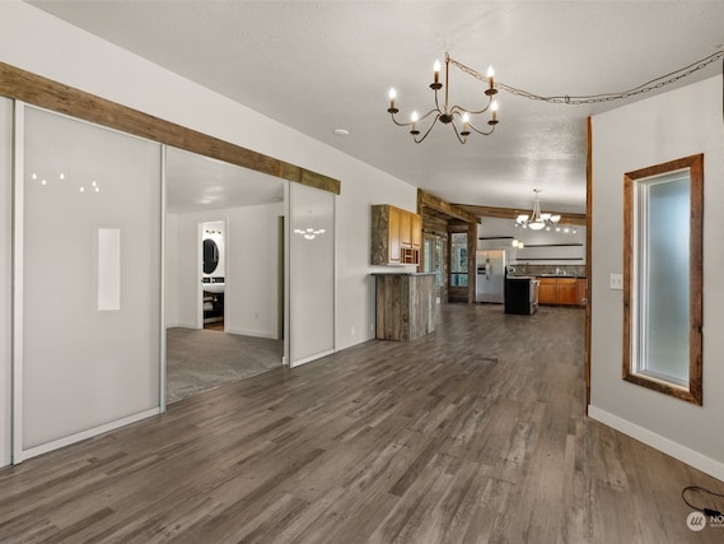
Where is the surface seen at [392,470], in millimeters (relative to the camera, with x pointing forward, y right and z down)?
(2296, 192, 1224)

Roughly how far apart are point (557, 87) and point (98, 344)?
166 inches

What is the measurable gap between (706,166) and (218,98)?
3.98m

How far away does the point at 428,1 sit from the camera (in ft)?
7.16

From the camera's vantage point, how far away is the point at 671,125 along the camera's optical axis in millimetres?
2687

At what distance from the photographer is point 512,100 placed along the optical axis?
11.4 ft

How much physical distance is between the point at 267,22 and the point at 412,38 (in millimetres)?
968

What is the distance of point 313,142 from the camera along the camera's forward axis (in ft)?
16.0

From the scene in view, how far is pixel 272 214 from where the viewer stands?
677cm

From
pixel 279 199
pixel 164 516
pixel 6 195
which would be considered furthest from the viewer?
pixel 279 199

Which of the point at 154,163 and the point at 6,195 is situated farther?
the point at 154,163

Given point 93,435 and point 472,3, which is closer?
point 472,3

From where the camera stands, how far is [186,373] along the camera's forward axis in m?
4.43

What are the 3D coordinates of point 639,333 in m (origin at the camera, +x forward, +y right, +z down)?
(2.94, 2.25, 0.49)

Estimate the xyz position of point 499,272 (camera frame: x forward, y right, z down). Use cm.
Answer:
(1221, 457, 0)

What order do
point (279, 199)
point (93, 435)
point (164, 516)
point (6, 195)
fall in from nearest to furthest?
1. point (164, 516)
2. point (6, 195)
3. point (93, 435)
4. point (279, 199)

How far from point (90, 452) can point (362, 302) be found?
404 centimetres

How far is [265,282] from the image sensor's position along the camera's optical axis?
22.6 feet

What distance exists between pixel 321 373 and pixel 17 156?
10.5ft

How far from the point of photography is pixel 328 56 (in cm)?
283

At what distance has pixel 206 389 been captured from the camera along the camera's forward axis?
12.7 ft

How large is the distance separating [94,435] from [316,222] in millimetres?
3182

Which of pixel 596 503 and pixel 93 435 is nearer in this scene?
pixel 596 503
